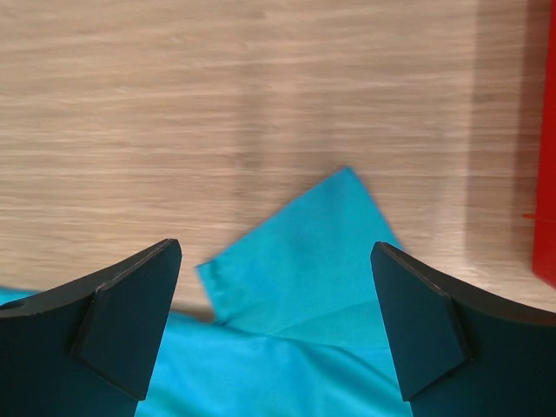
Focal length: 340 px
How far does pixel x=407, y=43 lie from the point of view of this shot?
9.3 in.
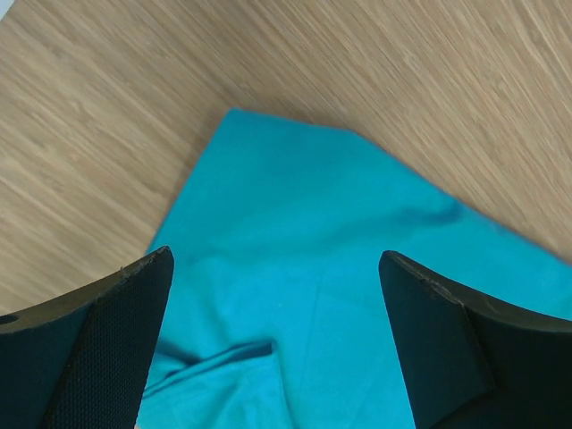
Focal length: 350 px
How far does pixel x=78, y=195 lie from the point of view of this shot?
9.0 in.
